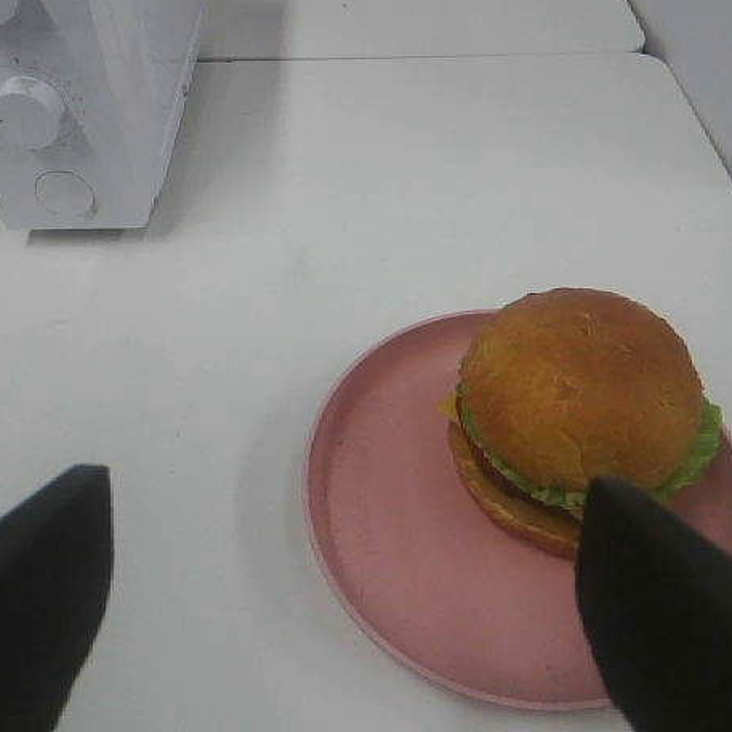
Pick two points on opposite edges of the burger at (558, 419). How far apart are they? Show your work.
Real size ≈ 11.7 cm
Endpoints: (459, 477), (686, 346)
Size in the image = √((686 - 459)² + (477 - 346)²) = 262 px
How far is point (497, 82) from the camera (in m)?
0.666
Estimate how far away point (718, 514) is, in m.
0.374
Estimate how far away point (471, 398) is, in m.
0.352
